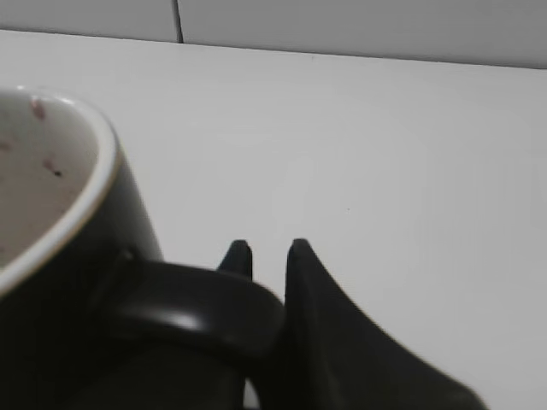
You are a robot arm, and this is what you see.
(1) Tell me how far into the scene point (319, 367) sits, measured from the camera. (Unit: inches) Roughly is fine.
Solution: 3 inches
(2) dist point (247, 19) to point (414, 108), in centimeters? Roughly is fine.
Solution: 16 centimeters
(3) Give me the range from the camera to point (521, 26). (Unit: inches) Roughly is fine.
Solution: 12 inches
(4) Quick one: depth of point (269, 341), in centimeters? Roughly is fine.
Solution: 7 centimeters
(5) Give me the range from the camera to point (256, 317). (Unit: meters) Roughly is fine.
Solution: 0.07 meters
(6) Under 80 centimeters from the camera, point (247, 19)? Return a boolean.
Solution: true
